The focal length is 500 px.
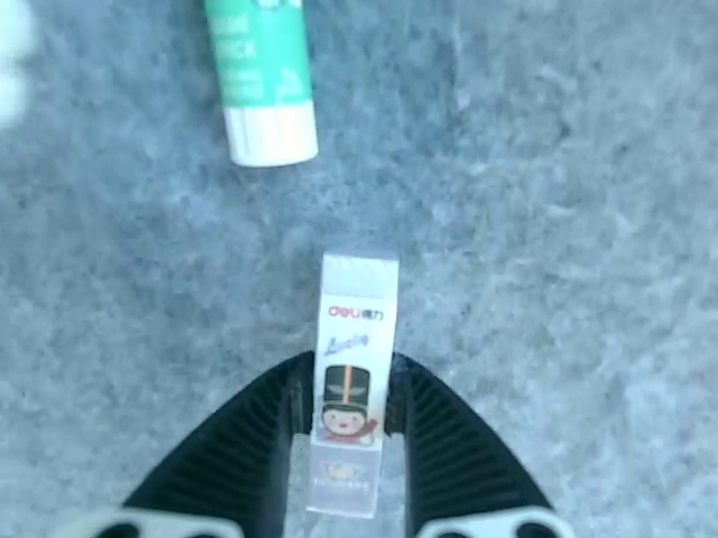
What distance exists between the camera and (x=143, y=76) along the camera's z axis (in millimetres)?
121

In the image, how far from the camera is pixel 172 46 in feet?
0.387

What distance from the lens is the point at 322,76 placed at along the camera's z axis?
0.394 ft

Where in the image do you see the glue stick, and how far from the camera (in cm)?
(257, 77), 10.6 cm

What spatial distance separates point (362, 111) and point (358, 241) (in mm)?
34

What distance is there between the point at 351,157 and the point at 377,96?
0.016 m

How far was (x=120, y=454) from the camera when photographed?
0.170 meters

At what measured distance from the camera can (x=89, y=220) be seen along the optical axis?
136 millimetres

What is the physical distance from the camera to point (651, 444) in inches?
6.47

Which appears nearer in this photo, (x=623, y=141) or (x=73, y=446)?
(x=623, y=141)

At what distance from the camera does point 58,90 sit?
122mm

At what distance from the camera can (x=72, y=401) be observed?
161mm

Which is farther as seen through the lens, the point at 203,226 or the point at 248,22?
the point at 203,226

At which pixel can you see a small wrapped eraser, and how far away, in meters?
(352, 371), 0.119 meters

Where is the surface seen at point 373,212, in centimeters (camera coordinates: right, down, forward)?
(0.0, -1.5, 13.4)

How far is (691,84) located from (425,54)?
0.063 m

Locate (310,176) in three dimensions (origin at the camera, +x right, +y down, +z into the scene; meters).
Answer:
(-0.016, -0.024, 0.130)

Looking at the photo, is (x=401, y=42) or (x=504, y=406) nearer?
(x=401, y=42)

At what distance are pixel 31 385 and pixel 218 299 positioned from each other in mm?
69
